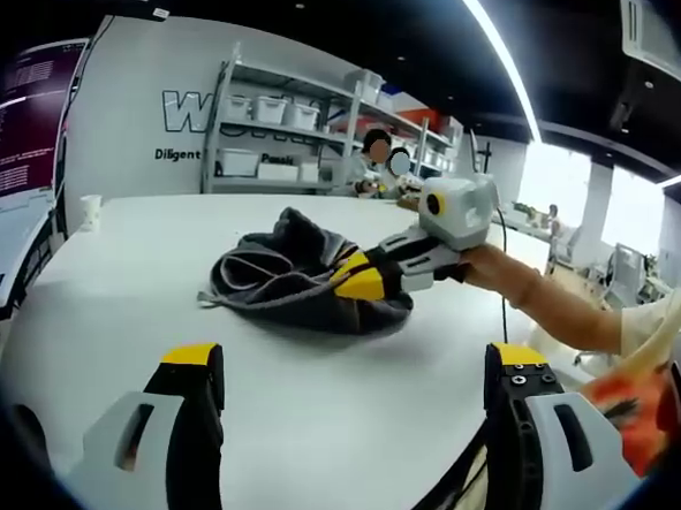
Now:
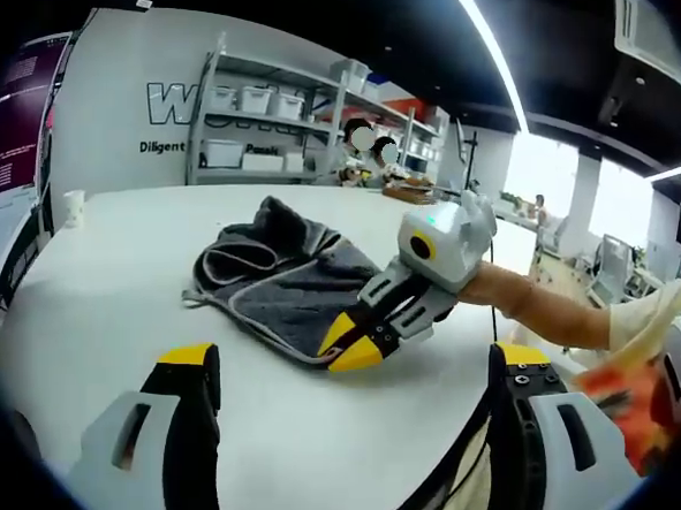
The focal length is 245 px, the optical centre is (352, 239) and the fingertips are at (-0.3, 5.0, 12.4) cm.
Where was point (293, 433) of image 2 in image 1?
[301, 432]
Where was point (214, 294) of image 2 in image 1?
[229, 297]
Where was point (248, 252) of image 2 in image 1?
[265, 261]
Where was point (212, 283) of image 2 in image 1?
[228, 288]
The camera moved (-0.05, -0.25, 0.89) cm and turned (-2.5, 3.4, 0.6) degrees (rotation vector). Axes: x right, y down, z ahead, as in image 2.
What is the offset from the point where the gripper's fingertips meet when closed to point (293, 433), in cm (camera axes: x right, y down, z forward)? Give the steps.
Match in image 1: (301, 432)
Lens distortion: too large to triangulate
Depth ≈ 13.8 cm
Right of the camera ≈ -4.5 cm
Down from the camera ≈ 14.6 cm
Offset = (right, down, depth) − fingertips = (-4.5, 14.6, 13.8) − (-0.3, 5.0, 12.4) = (-4.2, 9.6, 1.4) cm
Between the fingers? no
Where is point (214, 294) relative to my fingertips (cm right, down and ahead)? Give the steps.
Match in image 1: (229, 297)
Lens distortion: too large to triangulate
Depth ≈ 26.7 cm
Right of the camera ≈ -17.3 cm
Down from the camera ≈ 6.8 cm
Offset = (right, down, depth) − fingertips = (-17.3, 6.8, 26.7) − (-0.3, 5.0, 12.4) = (-17.0, 1.8, 14.3) cm
Between the fingers? no
